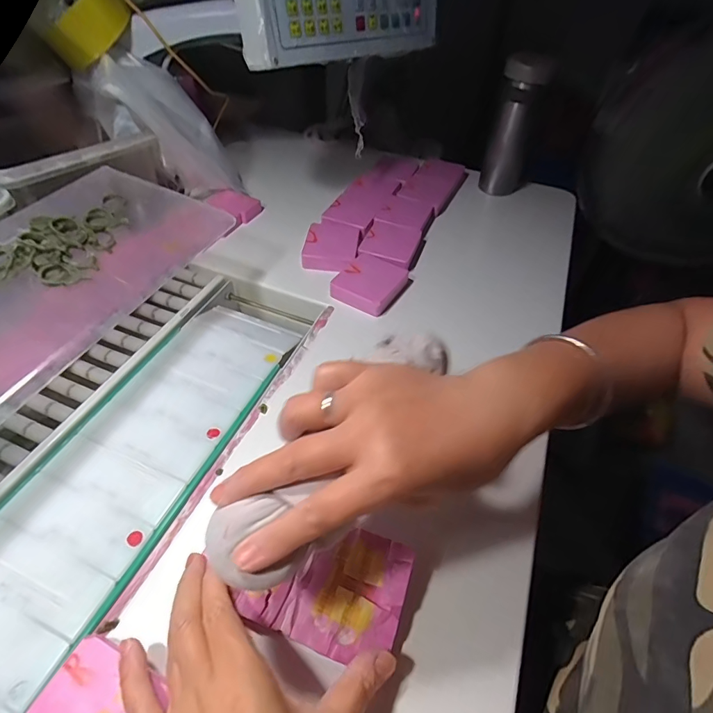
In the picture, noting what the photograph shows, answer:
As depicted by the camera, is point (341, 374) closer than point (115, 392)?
Yes

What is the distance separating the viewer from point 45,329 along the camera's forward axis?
1.394ft

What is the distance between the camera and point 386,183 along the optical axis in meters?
0.67

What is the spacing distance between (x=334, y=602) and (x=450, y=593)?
0.09 metres

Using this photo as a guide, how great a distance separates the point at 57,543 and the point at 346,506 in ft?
0.79

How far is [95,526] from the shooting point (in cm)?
30.5

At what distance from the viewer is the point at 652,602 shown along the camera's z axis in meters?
0.21

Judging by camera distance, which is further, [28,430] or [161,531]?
[28,430]

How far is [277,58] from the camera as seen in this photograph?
0.42 meters

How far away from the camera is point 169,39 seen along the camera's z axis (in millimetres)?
499

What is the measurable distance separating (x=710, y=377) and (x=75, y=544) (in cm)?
44.9

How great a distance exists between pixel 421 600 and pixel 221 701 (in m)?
0.14

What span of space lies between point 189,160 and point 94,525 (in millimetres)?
453

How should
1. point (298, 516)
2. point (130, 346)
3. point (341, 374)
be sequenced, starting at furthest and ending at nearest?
point (130, 346) → point (341, 374) → point (298, 516)

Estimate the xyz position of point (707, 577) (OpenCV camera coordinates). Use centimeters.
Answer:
(16.3, 10.3, 19.2)

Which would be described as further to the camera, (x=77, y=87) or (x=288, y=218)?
(x=288, y=218)

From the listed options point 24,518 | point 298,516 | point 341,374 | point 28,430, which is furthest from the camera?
point 28,430

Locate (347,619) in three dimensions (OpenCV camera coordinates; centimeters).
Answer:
(-0.6, 17.0, 26.7)

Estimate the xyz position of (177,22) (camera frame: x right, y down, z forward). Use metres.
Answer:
(-0.208, -0.389, 0.483)

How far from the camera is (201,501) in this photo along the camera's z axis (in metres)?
0.33

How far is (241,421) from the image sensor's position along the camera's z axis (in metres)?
0.38

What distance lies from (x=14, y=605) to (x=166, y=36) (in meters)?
0.59

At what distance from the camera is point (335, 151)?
763 mm
